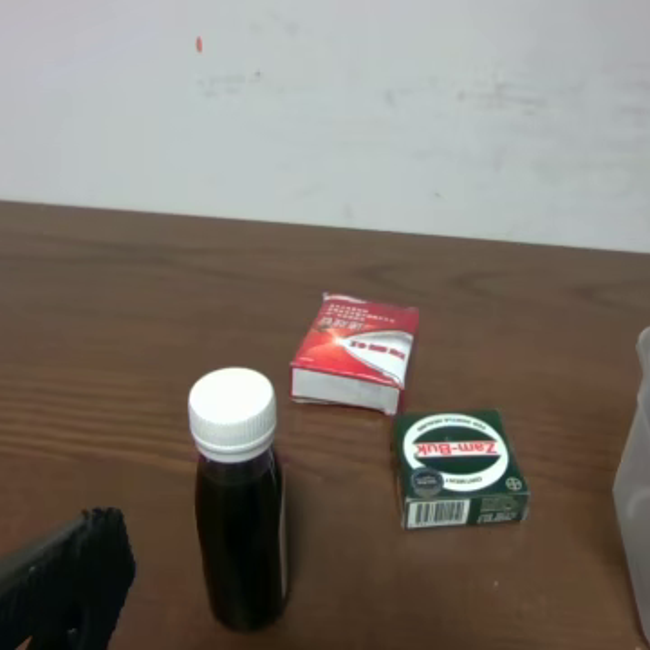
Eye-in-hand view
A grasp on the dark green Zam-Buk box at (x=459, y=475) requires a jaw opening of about 6.2 centimeters.
